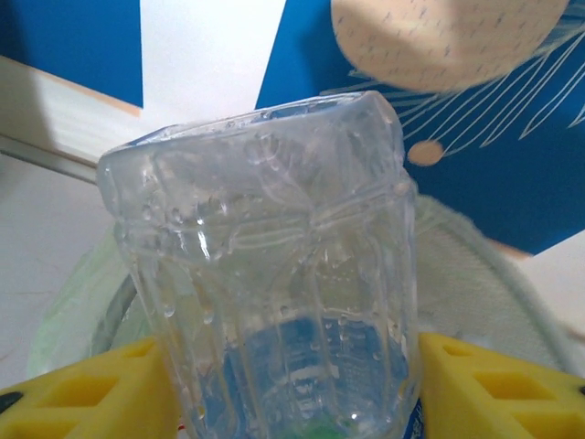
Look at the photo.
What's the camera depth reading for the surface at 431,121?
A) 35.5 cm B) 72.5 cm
A
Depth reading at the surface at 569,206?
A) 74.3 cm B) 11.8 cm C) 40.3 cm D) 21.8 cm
C
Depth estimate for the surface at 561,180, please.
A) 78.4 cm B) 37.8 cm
B
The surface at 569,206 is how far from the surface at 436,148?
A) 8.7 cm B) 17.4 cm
B
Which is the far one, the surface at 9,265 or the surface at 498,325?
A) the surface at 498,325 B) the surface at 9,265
B
